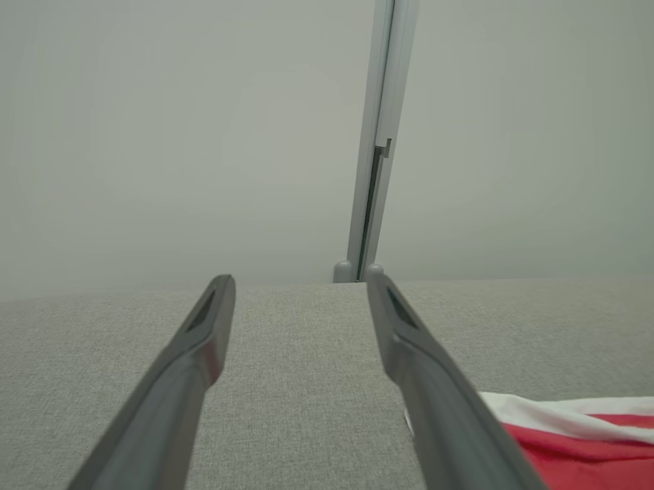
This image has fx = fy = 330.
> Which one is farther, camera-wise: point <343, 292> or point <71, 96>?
Point <71, 96>
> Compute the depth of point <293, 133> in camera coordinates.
0.620 m
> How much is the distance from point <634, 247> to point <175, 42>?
1.112 m
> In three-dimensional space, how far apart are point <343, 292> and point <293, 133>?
0.351 m
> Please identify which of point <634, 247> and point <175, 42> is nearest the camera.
Point <175, 42>
